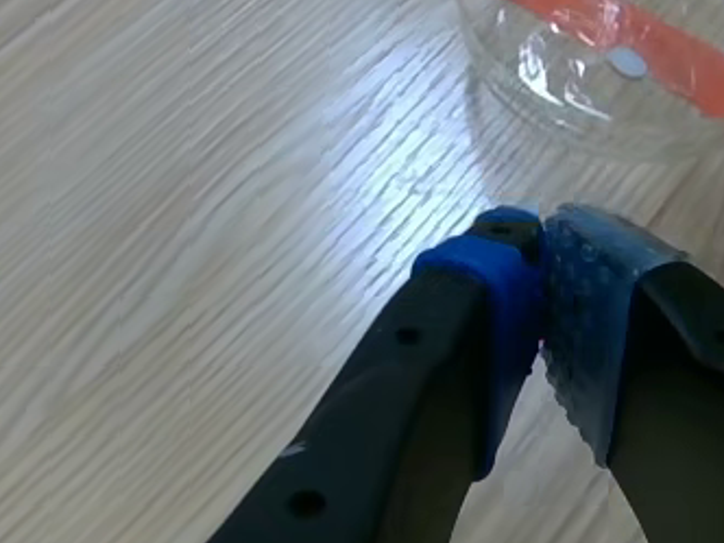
Q1. Which would the camera see as farther away: the spot at (454,59) or the spot at (306,406)?
A1. the spot at (454,59)

Q2. Camera distance of the spot at (284,493)? Round it.
A2. 3 in

Q3. Distance of the spot at (600,31) from the lens? Round it.
A3. 7 in

Q4. In this picture, how far from the camera is the spot at (677,315)? Round it.
A4. 4 in

Q5. Say whether the spot at (424,92) is located less than 4 in from the camera that shot this.
A5. no

Q6. How far is the spot at (570,195) from where the picture was taken? Round it.
A6. 8 in

Q7. Calculate the distance from the spot at (677,315) to the spot at (424,92). Round it.
A7. 6 in

